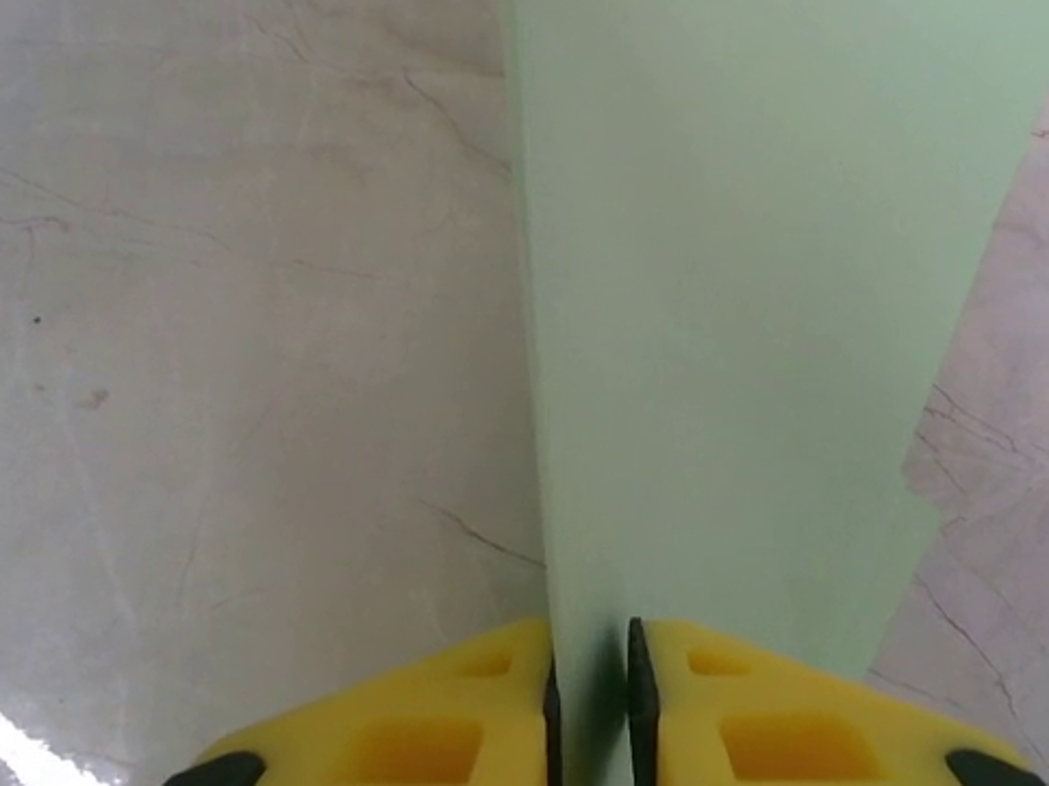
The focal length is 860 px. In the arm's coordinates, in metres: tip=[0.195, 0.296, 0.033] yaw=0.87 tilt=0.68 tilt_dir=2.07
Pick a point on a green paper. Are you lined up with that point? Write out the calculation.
Green paper: at (789, 33)
Where the gripper would land if lowered straight down: (582, 649)
Error right in the picture ≈ 0.037 m
Error up in the picture ≈ 0.090 m
Picture right, in the arm's axes = (cos(yaw), sin(yaw)) = (cos(0.87), sin(0.87)) = (0.645, 0.764)
Picture up, in the arm's axes = (-sin(yaw), cos(yaw)) = (-0.764, 0.645)
Move = error right · picture right + error up · picture up = 0.037 · (0.645, 0.764) + 0.090 · (-0.764, 0.645) = (-0.045, 0.086) m
Target = tip + move = (0.195, 0.296) + (-0.045, 0.086) = (0.150, 0.382) m
Length of the move = √((-0.045)² + 0.086²) = 0.097 m
Lined up (within 0.02 m)? 0.097 ≥ 0.02, so no
